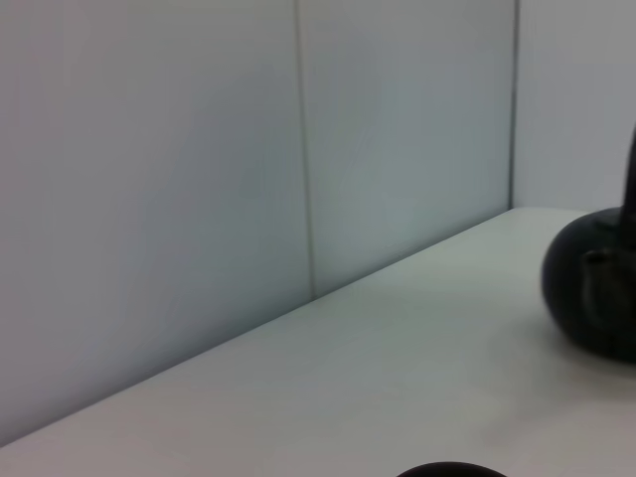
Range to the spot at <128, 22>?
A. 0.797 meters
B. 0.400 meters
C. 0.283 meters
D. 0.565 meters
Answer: B. 0.400 meters
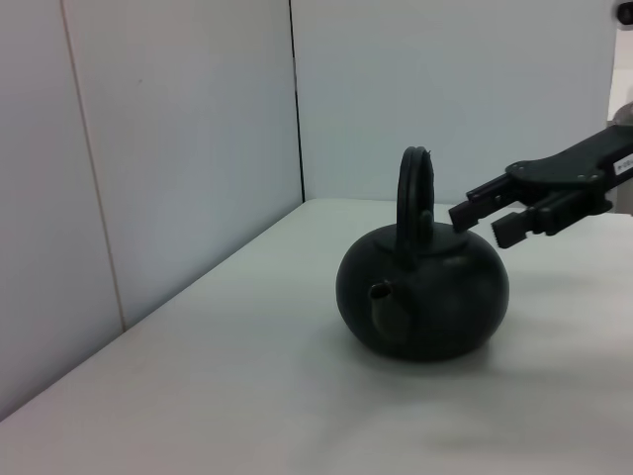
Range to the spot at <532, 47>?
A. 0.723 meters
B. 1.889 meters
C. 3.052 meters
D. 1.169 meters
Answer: A. 0.723 meters
